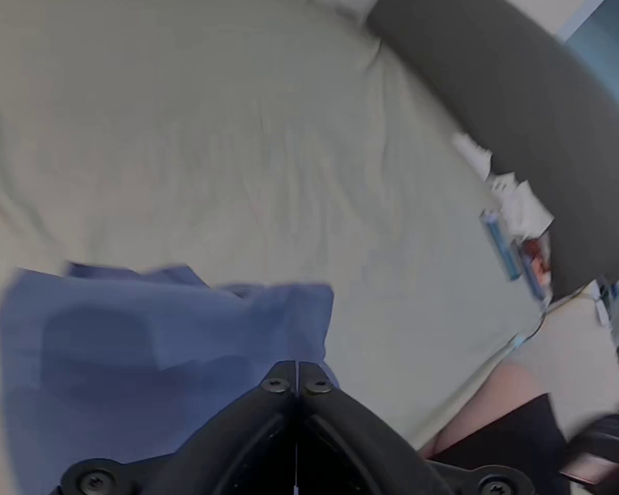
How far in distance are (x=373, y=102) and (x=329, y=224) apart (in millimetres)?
392

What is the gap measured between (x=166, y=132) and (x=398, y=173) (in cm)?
35.3

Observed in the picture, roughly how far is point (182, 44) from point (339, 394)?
47.1 cm

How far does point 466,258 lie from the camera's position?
45.1 centimetres

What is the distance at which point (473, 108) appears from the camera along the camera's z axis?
844mm

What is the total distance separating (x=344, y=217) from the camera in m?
0.330

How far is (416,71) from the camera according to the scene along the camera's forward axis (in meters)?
1.004

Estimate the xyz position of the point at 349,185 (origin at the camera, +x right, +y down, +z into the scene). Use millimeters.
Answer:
(52, -79, 366)

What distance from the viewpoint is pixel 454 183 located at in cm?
58.7

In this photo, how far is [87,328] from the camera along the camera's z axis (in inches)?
5.63

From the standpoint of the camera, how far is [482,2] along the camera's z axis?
0.701m

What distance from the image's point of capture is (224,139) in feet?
0.950

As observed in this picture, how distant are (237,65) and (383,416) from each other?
18.94 inches

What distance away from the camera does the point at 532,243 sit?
696 mm

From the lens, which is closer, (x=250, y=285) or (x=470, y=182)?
(x=250, y=285)

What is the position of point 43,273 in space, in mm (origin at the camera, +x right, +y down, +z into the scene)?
(-177, 20, 142)

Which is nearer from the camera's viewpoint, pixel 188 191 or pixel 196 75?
pixel 188 191

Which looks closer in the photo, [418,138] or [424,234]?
[424,234]

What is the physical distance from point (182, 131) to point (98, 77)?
13.3 cm

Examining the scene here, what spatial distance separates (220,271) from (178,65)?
28.9 cm

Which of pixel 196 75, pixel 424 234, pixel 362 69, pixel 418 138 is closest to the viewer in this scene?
pixel 196 75

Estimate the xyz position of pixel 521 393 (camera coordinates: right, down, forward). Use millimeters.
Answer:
(260, 182, 270)

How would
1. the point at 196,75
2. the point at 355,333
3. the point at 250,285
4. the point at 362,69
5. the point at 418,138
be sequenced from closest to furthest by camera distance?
1. the point at 250,285
2. the point at 355,333
3. the point at 196,75
4. the point at 418,138
5. the point at 362,69
